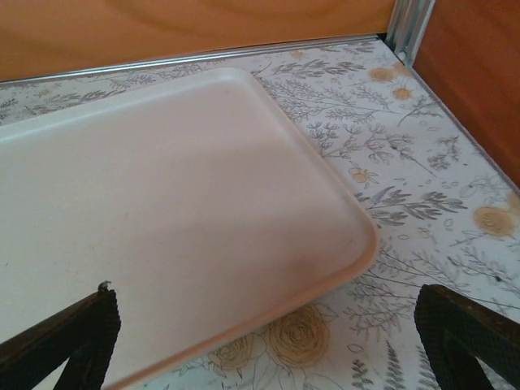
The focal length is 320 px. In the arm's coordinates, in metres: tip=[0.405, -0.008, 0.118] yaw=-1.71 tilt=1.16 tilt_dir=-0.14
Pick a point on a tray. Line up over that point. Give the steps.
Tray: at (179, 191)
Where the gripper would land: (268, 375)
Error right in the picture ≈ -0.070 m
Error up in the picture ≈ 0.134 m
Picture right, in the arm's axes = (cos(yaw), sin(yaw)) = (cos(-1.71), sin(-1.71)) = (-0.139, -0.990)
Picture up, in the arm's axes = (-sin(yaw), cos(yaw)) = (0.990, -0.139)
Move = error right · picture right + error up · picture up = -0.070 · (-0.139, -0.990) + 0.134 · (0.990, -0.139) = (0.142, 0.051) m
New position = tip + move = (0.405, -0.008) + (0.142, 0.051) = (0.547, 0.043) m
Distance to move = √(0.142² + 0.051²) = 0.151 m
Lined up before moving (within 0.02 m)? 0.151 ≥ 0.02, so no
